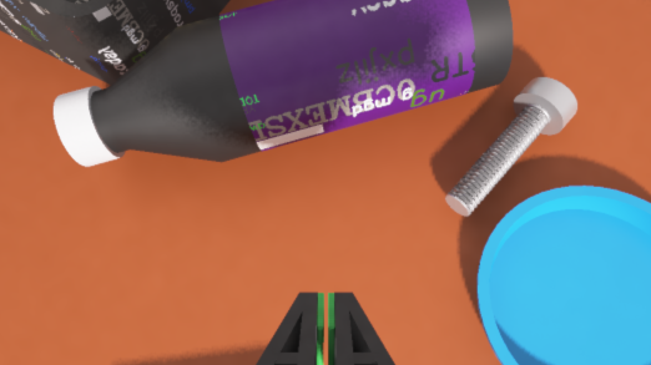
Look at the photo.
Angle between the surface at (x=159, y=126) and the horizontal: 59 degrees
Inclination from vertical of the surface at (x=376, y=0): 88 degrees
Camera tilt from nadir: 24 degrees
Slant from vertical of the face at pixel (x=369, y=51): 51 degrees
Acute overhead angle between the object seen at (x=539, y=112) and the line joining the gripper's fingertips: 47 degrees
